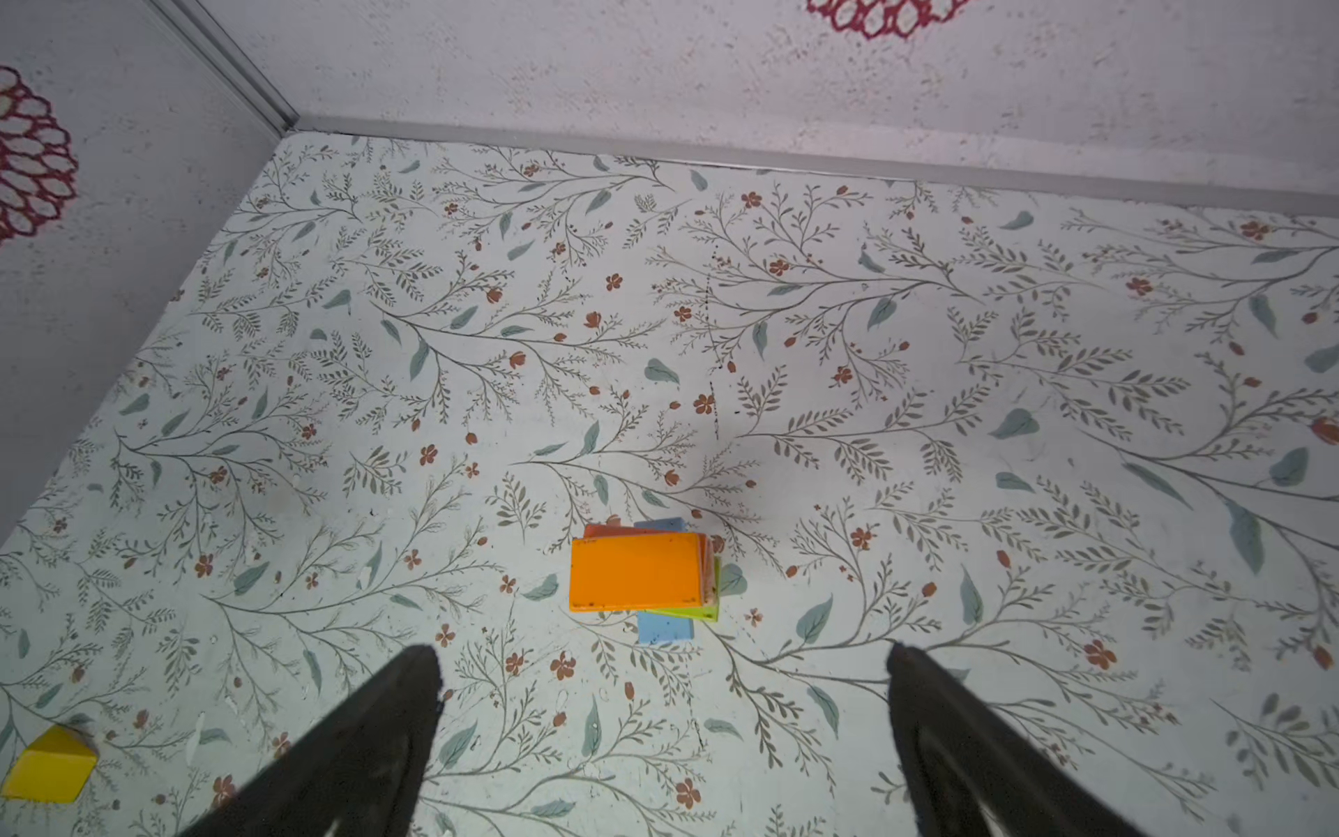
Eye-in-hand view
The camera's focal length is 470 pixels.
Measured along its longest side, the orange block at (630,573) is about 6 cm.
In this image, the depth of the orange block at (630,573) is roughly 20 cm.
